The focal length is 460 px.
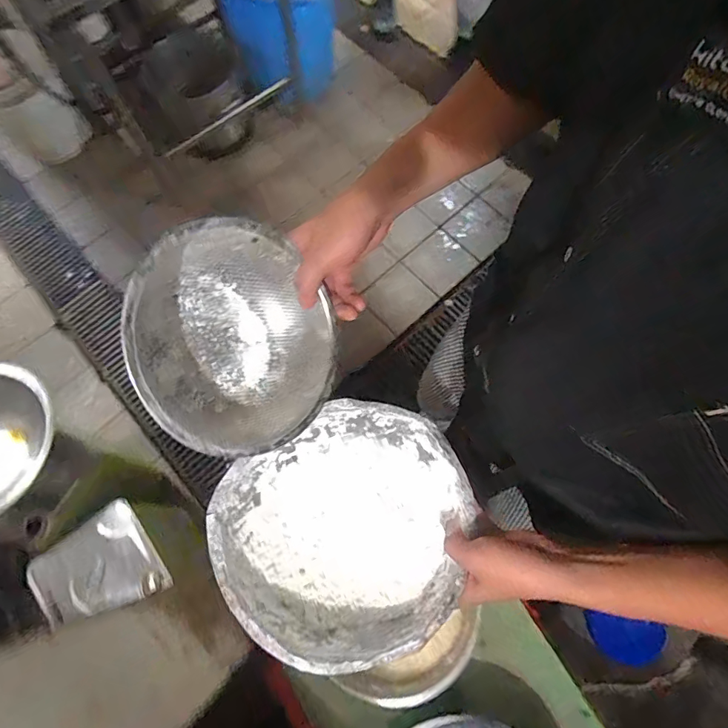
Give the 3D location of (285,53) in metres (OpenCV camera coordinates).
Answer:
(-0.311, -1.225, 1.810)

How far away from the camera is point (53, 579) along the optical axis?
93.4 centimetres

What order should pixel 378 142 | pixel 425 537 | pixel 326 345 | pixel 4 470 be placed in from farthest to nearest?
pixel 378 142 > pixel 4 470 > pixel 425 537 > pixel 326 345

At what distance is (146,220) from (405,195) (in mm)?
1743

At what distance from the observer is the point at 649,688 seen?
48.15 inches

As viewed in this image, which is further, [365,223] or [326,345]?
[326,345]

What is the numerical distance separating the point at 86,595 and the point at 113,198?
1445mm

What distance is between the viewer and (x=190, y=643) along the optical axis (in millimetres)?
596

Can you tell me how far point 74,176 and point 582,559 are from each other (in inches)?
80.13

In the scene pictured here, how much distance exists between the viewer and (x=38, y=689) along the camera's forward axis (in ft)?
1.221

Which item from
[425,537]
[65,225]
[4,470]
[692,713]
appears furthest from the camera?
[65,225]

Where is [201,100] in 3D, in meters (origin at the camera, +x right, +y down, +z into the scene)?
(-0.591, -0.958, 1.671)

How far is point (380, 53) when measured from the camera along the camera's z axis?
7.000 feet

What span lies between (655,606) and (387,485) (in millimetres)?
277

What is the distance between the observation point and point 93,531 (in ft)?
3.240

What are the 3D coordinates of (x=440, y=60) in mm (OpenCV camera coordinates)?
(345, -1366, 2068)

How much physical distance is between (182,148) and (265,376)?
148.1cm

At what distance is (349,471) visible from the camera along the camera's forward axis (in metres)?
0.554

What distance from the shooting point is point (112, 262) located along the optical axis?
72.36 inches

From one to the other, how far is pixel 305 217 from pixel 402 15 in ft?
3.619

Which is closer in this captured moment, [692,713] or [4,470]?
[4,470]

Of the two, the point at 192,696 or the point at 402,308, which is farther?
the point at 402,308

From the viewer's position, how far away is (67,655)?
42.4 cm
